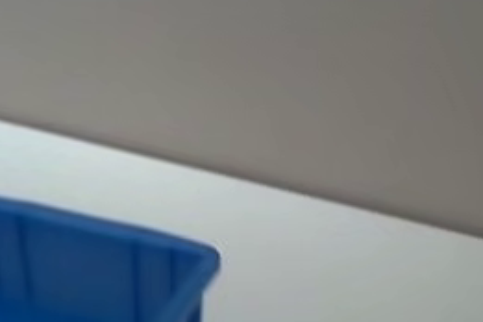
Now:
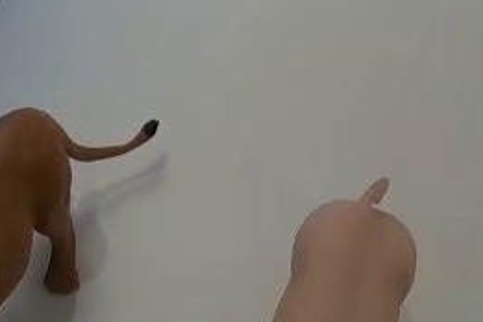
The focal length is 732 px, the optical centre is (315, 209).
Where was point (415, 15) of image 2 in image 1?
out of view
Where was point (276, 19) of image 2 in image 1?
out of view
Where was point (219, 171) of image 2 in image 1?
out of view
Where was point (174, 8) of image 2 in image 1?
out of view
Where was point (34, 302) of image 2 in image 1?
out of view
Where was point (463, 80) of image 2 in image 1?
out of view
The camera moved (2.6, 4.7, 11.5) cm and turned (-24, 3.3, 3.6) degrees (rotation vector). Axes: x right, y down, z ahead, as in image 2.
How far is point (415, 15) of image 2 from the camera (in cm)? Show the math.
Same point in image 1: out of view, so can't triangulate
Depth by eye ≈ 28.5 cm
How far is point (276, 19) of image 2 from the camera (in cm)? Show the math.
Same point in image 1: out of view, so can't triangulate
Depth by eye ≈ 27.7 cm
